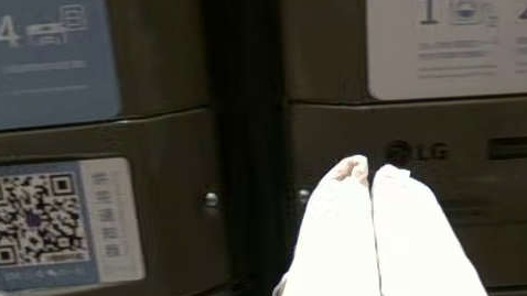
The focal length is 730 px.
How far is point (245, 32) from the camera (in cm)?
47.6
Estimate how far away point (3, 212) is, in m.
0.46
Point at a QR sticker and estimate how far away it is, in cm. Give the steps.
Position in the image: (31, 204)
Opposite edges: (29, 174), (38, 264)
Apparent span = sqrt((38 - 29)^2 + (264 - 174)^2) = 90 px
Actual span ≈ 6.0 cm
Distance = focal length * actual span / apparent span = 730 * 6.0 / 90 = 48.7 cm
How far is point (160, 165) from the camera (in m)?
0.47
